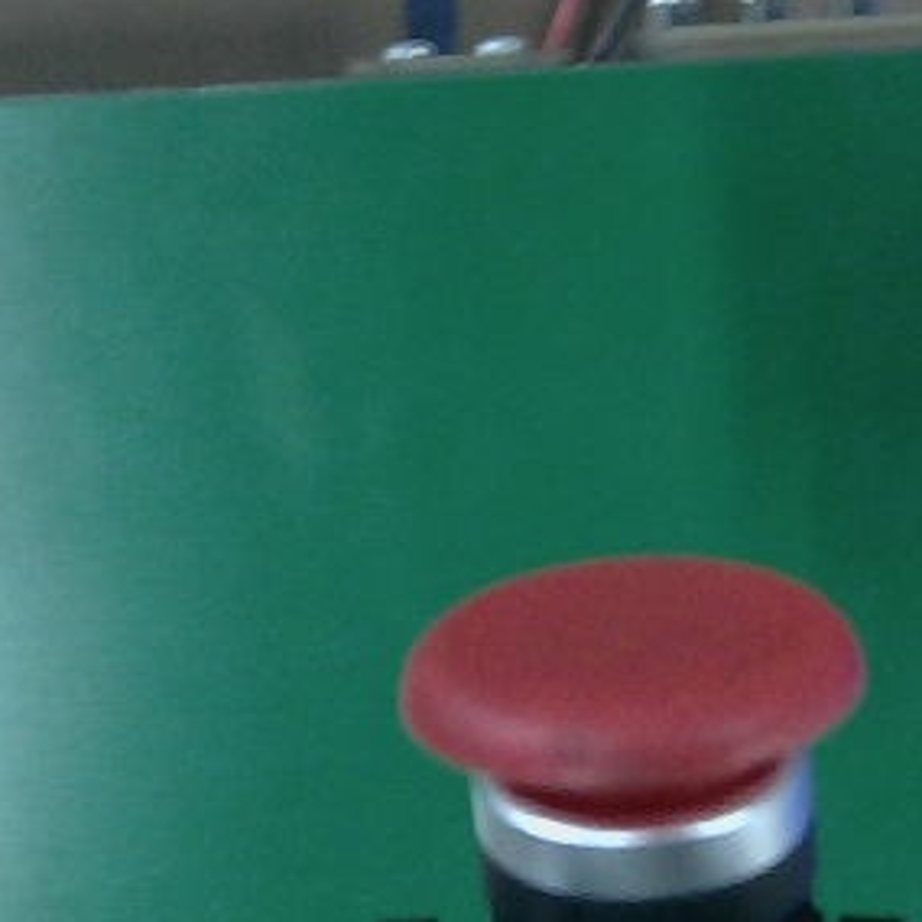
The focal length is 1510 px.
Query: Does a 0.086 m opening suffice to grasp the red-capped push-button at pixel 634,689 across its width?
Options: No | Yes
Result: Yes
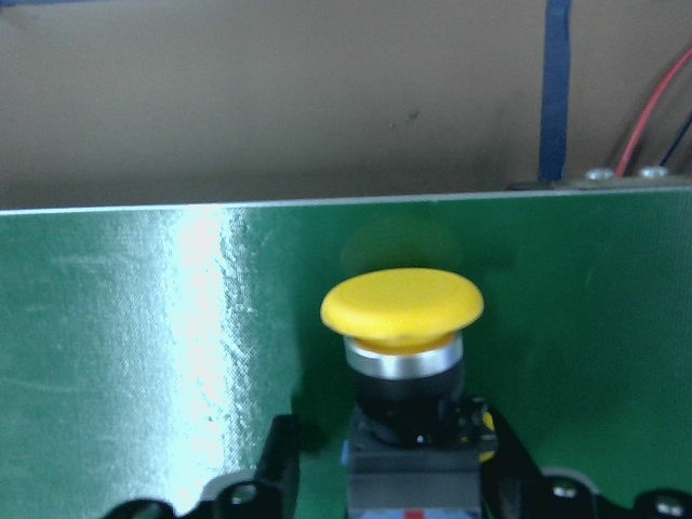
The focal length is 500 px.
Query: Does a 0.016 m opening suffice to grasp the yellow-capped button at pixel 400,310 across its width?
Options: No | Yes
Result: No
